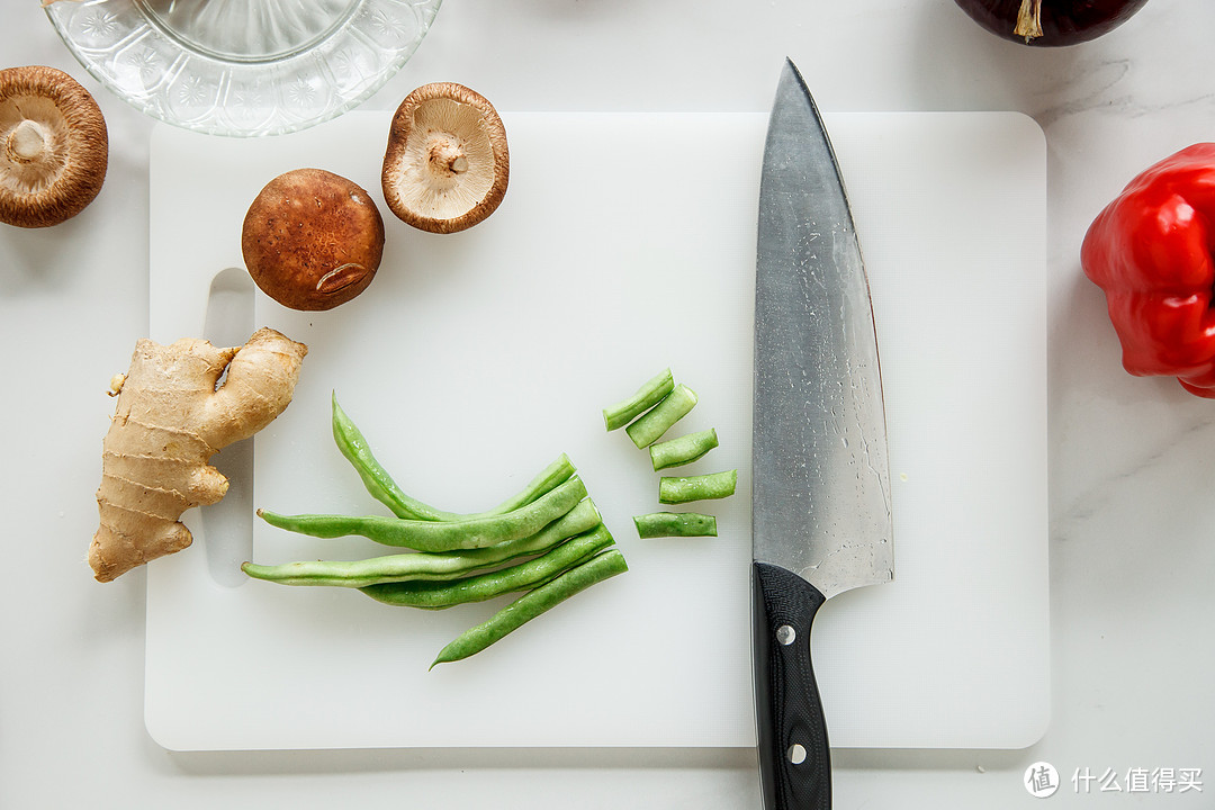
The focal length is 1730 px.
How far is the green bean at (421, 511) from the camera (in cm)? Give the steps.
Endpoints: (331, 404), (574, 470)
True span ≈ 9.5 cm
Apparent span = √((574 − 331)² + (470 − 404)²) = 252 px
Distance = focal length × true span ÷ apparent span = 1730 × 9.5 ÷ 252 = 65.2 cm
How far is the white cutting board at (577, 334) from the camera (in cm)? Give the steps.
Endpoints: (150, 334), (1048, 334)
True span ≈ 34.4 cm
Apparent span = 1048 − 150 = 898 px
Distance = focal length × true span ÷ apparent span = 1730 × 34.4 ÷ 898 = 66.3 cm
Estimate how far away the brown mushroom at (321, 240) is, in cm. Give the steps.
Endpoints: (241, 239), (384, 239)
True span ≈ 5.2 cm
Apparent span = 384 − 241 = 143 px
Distance = focal length × true span ÷ apparent span = 1730 × 5.2 ÷ 143 = 62.9 cm
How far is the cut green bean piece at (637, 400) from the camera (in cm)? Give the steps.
Endpoints: (604, 423), (673, 379)
True span ≈ 3.1 cm
Apparent span = √((673 − 604)² + (423 − 379)²) = 82 px
Distance = focal length × true span ÷ apparent span = 1730 × 3.1 ÷ 82 = 65.4 cm
